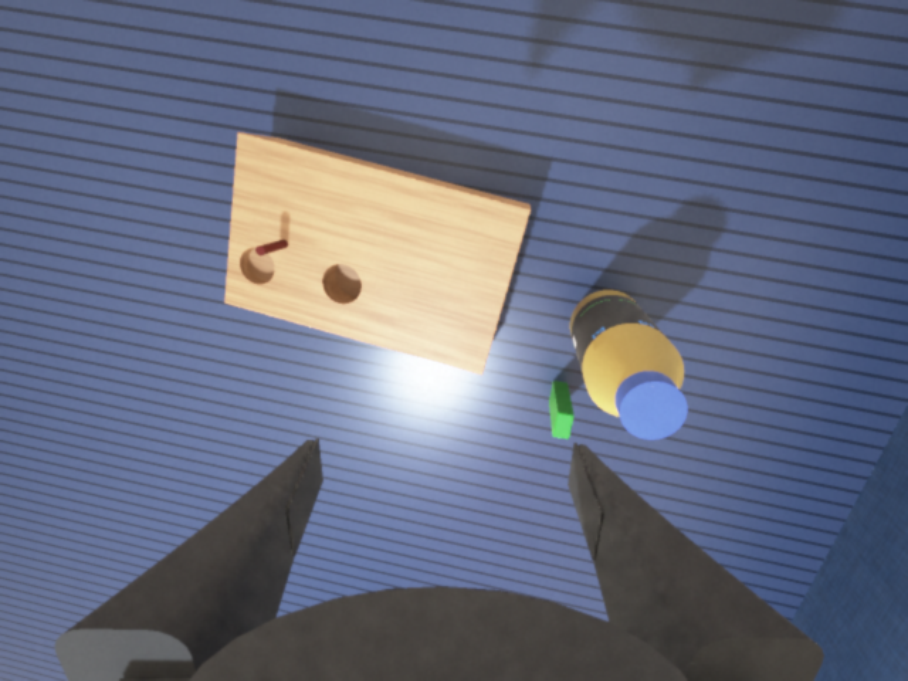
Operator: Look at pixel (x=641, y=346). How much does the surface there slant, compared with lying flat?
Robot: approximately 65°
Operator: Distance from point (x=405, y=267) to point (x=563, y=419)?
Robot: approximately 14.5 centimetres
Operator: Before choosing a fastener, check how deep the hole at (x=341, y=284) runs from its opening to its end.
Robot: approximately 2.3 centimetres
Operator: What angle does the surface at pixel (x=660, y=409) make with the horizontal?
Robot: approximately 0°
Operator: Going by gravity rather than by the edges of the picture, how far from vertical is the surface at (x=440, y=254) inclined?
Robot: approximately 90°
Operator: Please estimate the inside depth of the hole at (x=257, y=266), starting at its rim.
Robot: approximately 1.2 centimetres
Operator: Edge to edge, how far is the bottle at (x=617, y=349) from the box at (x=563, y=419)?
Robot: approximately 2.7 centimetres
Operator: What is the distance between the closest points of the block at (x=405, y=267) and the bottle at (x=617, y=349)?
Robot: approximately 5.2 centimetres
